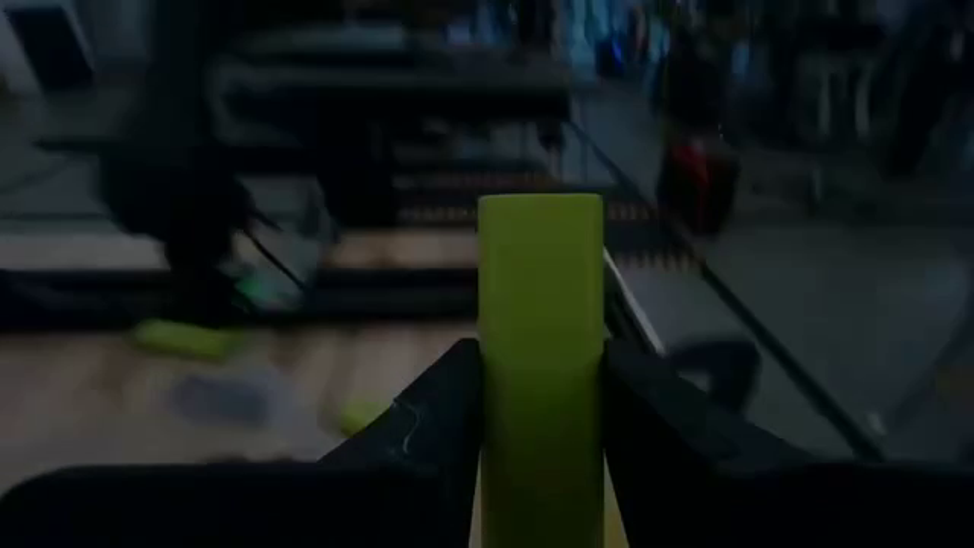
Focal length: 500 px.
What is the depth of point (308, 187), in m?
0.608
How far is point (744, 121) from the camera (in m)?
3.812
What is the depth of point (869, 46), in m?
2.794
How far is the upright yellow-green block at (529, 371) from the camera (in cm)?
9.2
